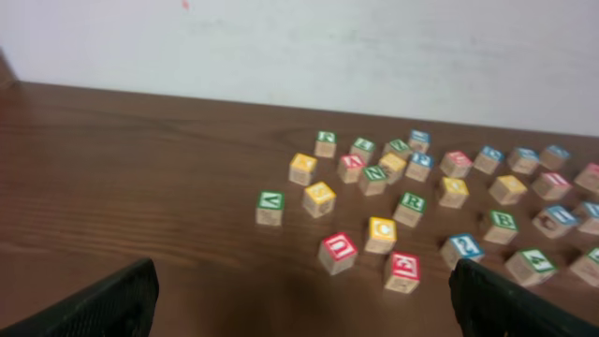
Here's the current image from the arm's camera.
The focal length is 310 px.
Compute the depth of the yellow block at 302,162 in camera coordinates. No need to be exact.
0.43 m

